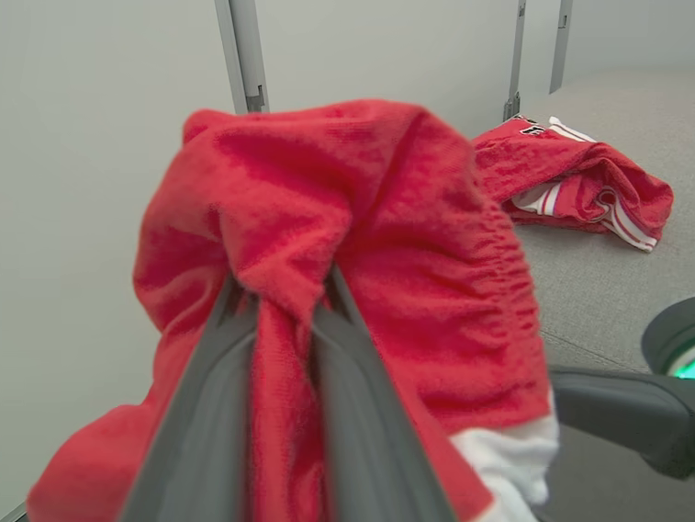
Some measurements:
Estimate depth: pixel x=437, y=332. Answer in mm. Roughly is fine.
roughly 96 mm
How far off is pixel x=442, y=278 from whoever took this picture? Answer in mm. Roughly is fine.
roughly 97 mm
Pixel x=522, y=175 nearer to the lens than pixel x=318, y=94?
yes
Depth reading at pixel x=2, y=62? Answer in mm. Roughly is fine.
roughly 416 mm
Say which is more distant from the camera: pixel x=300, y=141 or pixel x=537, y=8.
pixel x=537, y=8
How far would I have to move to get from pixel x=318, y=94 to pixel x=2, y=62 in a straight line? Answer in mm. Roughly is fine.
roughly 514 mm
